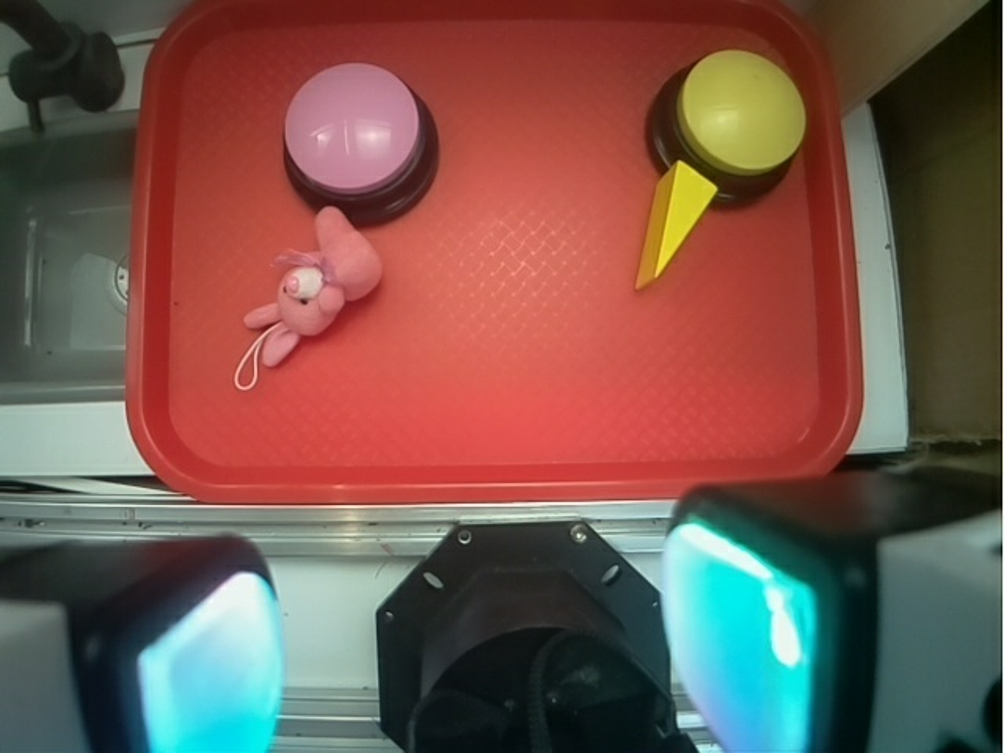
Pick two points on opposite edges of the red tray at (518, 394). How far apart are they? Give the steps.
Physical size ≈ 41.9 cm
Edges: (132, 251), (852, 251)
Size in pixels = 852 - 132 = 720 px
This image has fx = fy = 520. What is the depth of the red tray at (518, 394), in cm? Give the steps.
Depth = focal length * physical size / size in pixels = 520 * 41.9 / 720 = 30.3 cm
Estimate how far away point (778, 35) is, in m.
0.30
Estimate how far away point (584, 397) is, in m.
0.30
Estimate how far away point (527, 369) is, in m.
0.30
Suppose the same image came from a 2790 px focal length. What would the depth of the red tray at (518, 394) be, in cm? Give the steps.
Depth = focal length * physical size / size in pixels = 2790 * 41.9 / 720 = 162.4 cm
